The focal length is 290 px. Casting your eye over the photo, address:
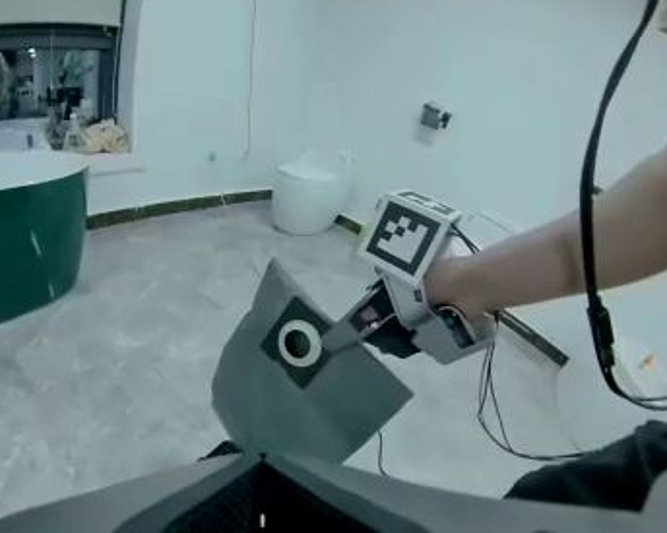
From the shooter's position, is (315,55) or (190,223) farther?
(315,55)

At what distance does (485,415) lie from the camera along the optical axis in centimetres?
120.0

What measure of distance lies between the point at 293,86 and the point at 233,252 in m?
1.51

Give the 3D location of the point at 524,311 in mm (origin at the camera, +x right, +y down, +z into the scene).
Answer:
(1364, 271, 1998)

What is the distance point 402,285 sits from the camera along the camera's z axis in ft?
0.90

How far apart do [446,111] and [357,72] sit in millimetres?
742

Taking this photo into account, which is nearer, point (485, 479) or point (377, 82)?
point (485, 479)

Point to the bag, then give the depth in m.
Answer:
(309, 382), 0.359 m

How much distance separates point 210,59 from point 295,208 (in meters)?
1.11

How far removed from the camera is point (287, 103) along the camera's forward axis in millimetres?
2256

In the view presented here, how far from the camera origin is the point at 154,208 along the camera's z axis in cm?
168.4

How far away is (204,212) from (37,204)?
1.37 metres

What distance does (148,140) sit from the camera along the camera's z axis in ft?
4.84

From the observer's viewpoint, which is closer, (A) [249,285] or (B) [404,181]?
(A) [249,285]

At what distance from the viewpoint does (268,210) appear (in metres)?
2.42

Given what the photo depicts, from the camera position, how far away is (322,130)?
2.42 meters

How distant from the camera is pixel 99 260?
1.16 metres

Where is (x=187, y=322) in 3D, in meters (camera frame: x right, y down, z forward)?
(-0.577, 0.217, 1.046)
